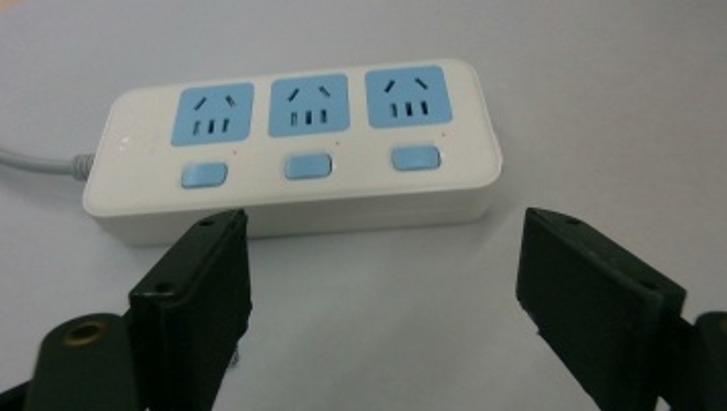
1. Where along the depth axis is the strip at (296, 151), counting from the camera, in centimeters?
17.8 centimeters
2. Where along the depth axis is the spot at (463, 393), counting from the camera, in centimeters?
15.7 centimeters
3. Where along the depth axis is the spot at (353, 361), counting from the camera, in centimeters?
16.4 centimeters
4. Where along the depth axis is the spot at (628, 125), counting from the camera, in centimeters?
21.8 centimeters
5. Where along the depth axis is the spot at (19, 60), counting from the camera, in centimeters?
26.9 centimeters
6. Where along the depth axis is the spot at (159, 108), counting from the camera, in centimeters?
19.6 centimeters
